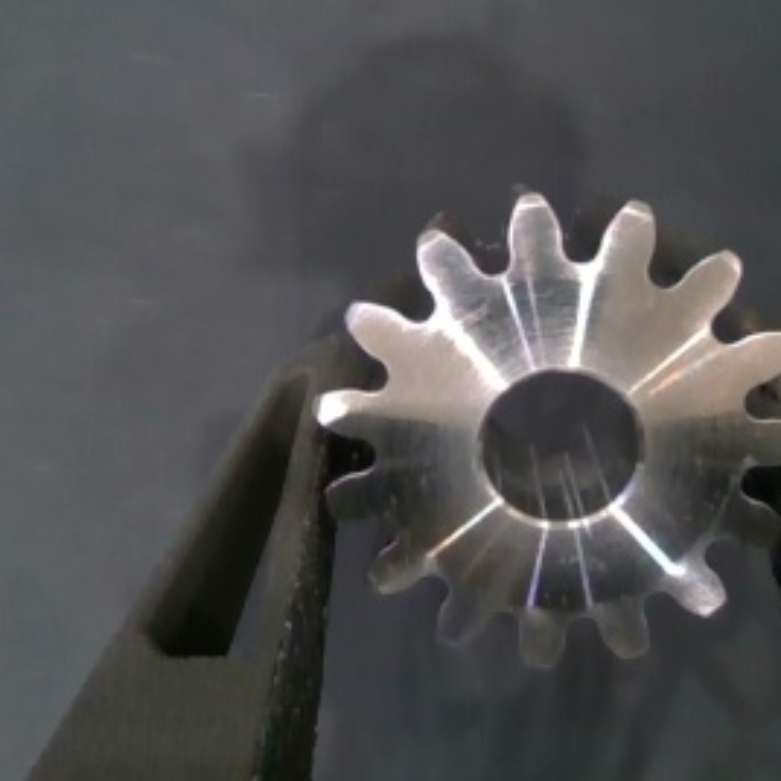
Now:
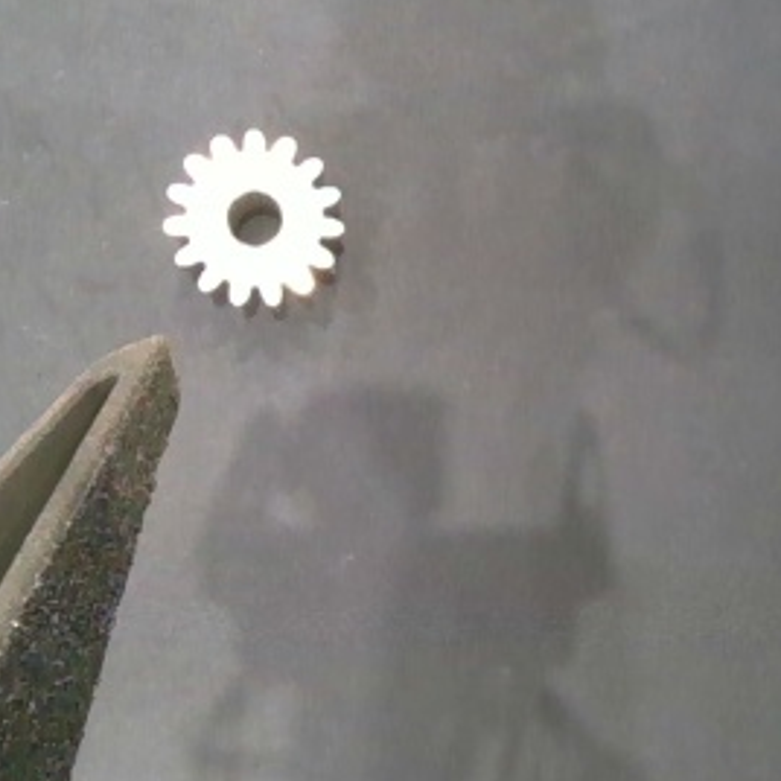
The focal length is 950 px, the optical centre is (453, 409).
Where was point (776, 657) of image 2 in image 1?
out of view
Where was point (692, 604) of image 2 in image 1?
out of view
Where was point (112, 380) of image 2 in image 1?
on the gripper
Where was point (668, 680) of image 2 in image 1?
out of view
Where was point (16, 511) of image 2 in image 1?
on the gripper
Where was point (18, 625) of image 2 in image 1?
on the gripper
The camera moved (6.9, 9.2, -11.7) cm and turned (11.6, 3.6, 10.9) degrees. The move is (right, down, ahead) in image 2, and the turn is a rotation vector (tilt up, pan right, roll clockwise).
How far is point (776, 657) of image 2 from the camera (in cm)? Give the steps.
In image 1: out of view, so can't triangulate
Depth: about 32.7 cm
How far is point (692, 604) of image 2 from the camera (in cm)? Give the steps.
In image 1: out of view, so can't triangulate
Depth: about 32.2 cm
